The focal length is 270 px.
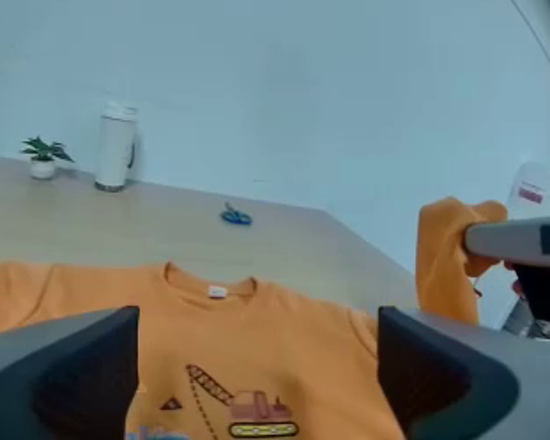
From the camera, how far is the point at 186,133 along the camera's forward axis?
65.3 cm

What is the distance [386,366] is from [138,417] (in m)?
0.175

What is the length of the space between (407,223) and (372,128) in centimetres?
50.3

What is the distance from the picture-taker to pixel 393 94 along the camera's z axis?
846 mm

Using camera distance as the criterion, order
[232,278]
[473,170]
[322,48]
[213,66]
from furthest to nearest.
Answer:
[473,170]
[322,48]
[213,66]
[232,278]

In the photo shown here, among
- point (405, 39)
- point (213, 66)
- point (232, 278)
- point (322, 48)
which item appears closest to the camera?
point (232, 278)

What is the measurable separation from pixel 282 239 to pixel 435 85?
0.917m

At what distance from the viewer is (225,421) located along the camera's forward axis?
184mm

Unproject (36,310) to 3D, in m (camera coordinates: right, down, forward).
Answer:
(-0.217, 0.091, 0.192)

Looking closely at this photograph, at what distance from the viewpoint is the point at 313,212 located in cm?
85.6

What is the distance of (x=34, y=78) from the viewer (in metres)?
0.446

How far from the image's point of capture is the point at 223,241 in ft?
1.627

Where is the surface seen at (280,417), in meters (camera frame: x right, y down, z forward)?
(0.006, 0.165, 0.200)

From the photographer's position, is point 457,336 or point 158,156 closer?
point 457,336

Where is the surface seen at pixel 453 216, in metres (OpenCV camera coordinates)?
(0.142, 0.000, 0.194)

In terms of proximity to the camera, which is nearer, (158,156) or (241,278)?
(241,278)

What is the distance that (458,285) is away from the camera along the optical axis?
0.613 feet

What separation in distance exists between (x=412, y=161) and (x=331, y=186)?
1.317 feet

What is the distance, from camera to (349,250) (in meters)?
0.636

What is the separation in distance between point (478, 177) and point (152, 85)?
1.579 meters

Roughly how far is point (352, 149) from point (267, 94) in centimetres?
35.5

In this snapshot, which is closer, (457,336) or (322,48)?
(457,336)

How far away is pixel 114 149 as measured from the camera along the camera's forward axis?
0.500 meters
